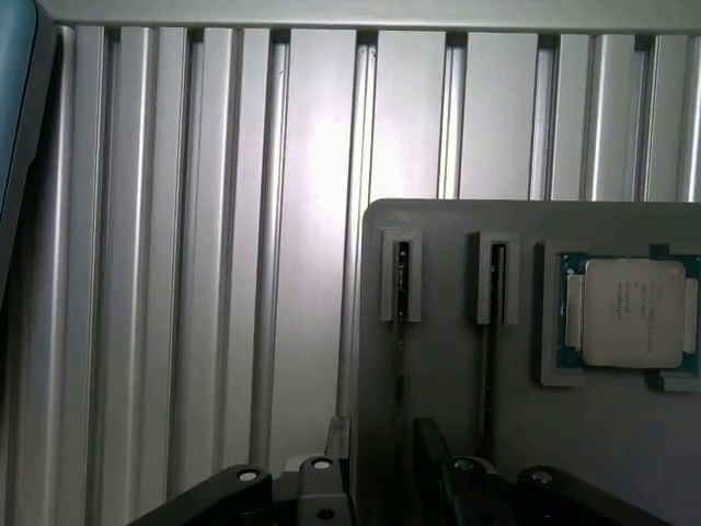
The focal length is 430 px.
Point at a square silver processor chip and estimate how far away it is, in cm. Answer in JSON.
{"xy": [623, 312], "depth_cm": 16.6}
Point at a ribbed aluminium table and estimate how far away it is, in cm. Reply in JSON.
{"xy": [219, 274], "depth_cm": 19.4}
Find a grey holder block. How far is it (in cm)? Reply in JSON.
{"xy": [479, 290], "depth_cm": 16.4}
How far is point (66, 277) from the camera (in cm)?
20.0
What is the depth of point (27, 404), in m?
0.201
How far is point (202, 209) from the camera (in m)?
0.195
